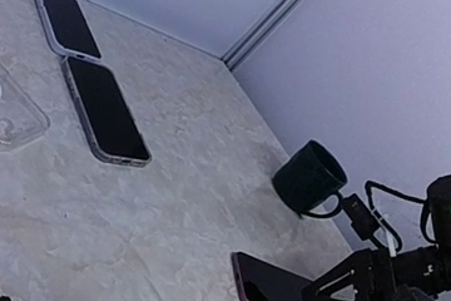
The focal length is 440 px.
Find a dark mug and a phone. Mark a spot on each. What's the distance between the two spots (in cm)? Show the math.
Dark mug: at (312, 177), depth ≈ 63.7 cm
Phone: at (269, 290), depth ≈ 44.3 cm
Offset across the image ≈ 13.0 cm
Depth offset = 63.7 − 44.3 = 19.4 cm
Straight-line distance = √(offset across the image² + depth offset²) = √(13.0² + 19.4²) = 23.4 cm
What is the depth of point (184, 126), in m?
0.61
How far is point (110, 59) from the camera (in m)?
0.60
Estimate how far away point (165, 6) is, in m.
0.83
